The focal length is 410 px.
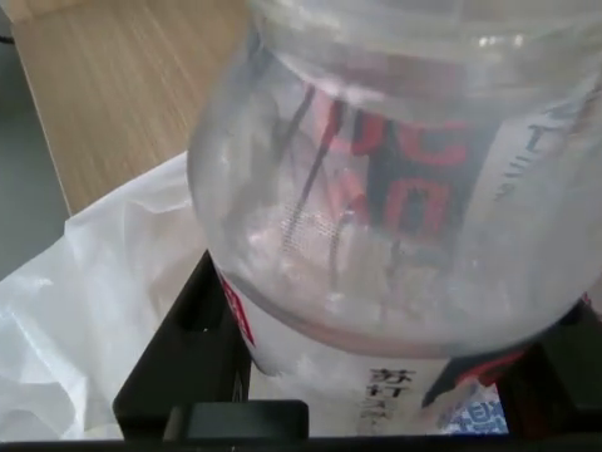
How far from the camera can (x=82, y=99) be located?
37.5cm

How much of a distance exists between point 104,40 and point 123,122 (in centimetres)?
12.7

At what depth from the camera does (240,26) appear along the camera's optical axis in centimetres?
41.5

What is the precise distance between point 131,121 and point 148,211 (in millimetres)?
206

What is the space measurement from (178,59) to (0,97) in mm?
1418

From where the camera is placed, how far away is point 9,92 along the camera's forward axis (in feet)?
4.76

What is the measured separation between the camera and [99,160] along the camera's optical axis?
33.4 cm

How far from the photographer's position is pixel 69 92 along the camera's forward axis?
38.2cm

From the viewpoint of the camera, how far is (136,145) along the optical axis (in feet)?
1.11

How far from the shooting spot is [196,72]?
383 mm

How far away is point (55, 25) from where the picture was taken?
44.2cm

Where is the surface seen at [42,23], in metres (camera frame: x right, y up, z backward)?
(-0.275, 0.216, -0.447)

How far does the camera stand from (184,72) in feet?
1.26

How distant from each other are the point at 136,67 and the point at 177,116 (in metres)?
0.09

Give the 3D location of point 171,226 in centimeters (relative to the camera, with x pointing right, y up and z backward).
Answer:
(-5.7, 0.0, -18.4)

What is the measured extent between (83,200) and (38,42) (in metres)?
0.23

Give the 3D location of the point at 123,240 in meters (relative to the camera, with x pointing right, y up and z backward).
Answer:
(-0.075, -0.006, -0.177)
